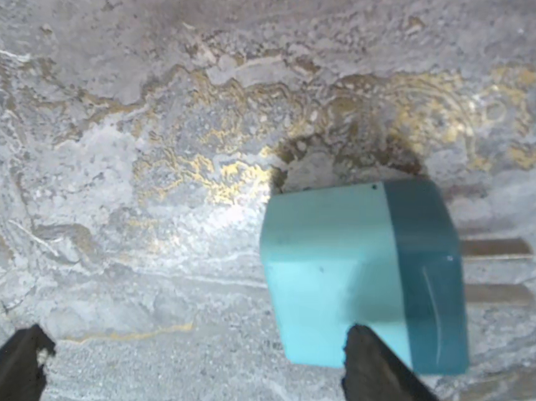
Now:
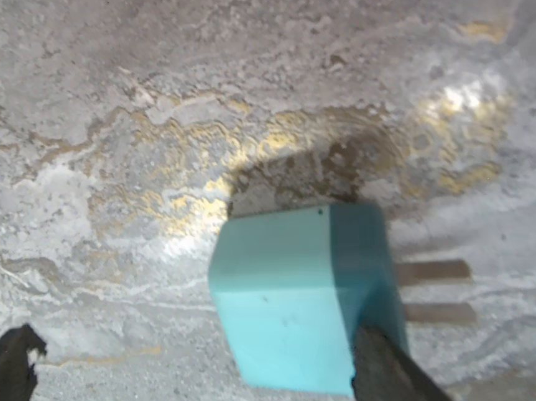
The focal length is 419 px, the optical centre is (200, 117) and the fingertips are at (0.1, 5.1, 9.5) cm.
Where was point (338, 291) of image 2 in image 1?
[400, 265]
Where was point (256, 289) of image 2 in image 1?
[311, 260]
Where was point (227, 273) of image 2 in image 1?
[279, 244]
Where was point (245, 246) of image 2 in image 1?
[295, 219]
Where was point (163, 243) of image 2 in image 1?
[208, 212]
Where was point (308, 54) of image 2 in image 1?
[386, 15]
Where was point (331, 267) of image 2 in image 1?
[394, 238]
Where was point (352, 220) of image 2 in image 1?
[410, 196]
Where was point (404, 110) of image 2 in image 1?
[480, 78]
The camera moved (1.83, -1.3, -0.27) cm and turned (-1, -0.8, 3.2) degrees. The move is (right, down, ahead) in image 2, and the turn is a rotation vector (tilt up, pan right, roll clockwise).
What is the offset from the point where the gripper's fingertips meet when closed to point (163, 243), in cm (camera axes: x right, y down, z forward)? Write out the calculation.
Same point in image 1: (208, 212)
Lens distortion: small
Without the rotation = (208, 212) rotated by (1, 0.8, -3.2) degrees = (219, 204)
Disparity in x = 219 − 163 = 56 px
Pixels from centre = 219 − 200 = 19 px
Depth = (focal length × move right − pixels from centre × move ahead) / disparity = (419 × 1.83 − 19 × (-0.27)) / 56 = (766.77 − (-5.13)) / 56 = 771.9 / 56 = 13.8 cm
Right of the camera ≈ -1.2 cm
Down from the camera ≈ 3.9 cm
Offset = (right, down, depth) − fingertips = (-1.2, 3.9, 13.8) − (0.1, 5.1, 9.5) = (-1.3, -1.2, 4.3) cm
Between the fingers? no
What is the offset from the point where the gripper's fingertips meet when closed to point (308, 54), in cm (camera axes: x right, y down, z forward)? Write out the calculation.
Same point in image 1: (386, 15)
Lens distortion: small
Without the rotation = (386, 15) rotated by (1, 0.8, -3.2) degrees = (388, -4)
Disparity in x = 388 − 308 = 80 px
Pixels from centre = 388 − 200 = 188 px
Depth = (focal length × move right − pixels from centre × move ahead) / disparity = (419 × 1.83 − 188 × (-0.27)) / 80 = (766.77 − (-50.76)) / 80 = 817.53 / 80 = 10.2 cm
Right of the camera = (x − centre x) × depth / focal length = (308 − 200) × 10.2 / 419 = 2.6 cm
Down from the camera = (y − centre y) × depth / focal length = (54 − 117) × 10.2 / 419 = -1.5 cm
Offset = (right, down, depth) − fingertips = (2.6, -1.5, 10.2) − (0.1, 5.1, 9.5) = (2.5, -6.6, 0.7) cm
Between the fingers? no
